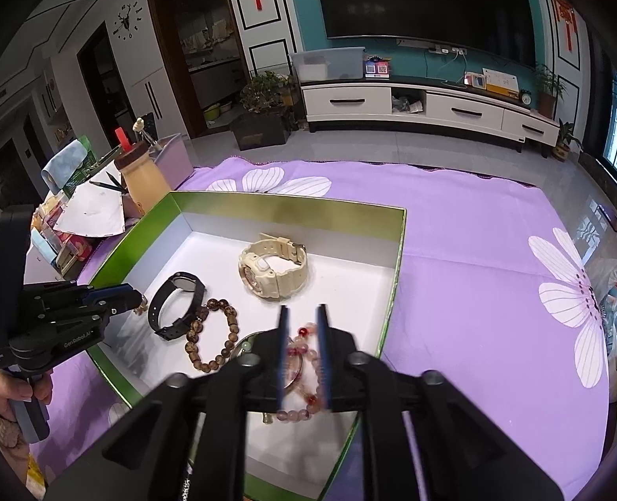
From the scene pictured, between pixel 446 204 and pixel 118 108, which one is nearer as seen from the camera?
pixel 446 204

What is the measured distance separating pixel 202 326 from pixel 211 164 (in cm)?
169.5

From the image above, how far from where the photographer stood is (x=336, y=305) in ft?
0.69

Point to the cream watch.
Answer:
(274, 269)

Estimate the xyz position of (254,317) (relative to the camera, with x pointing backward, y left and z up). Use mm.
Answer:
(-213, 49, -61)

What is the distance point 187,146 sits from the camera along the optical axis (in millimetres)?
2112

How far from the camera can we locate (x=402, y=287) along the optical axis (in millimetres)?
212

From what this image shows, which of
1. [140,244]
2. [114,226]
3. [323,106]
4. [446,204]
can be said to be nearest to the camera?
[140,244]

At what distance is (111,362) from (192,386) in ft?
0.59

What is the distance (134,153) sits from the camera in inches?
10.54

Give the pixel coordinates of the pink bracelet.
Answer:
(304,349)

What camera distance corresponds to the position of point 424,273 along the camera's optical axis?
0.22m

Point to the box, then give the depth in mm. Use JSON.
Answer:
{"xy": [347, 284], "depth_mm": 222}

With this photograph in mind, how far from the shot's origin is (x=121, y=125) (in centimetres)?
258.4

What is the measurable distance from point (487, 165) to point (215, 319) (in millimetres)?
1620

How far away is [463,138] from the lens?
135.6 centimetres

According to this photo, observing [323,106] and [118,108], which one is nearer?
[323,106]

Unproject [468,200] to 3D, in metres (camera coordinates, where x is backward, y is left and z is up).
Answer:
(-0.279, -0.223, 0.070)

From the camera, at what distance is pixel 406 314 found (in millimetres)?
193

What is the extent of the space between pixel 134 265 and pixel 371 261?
26.8cm
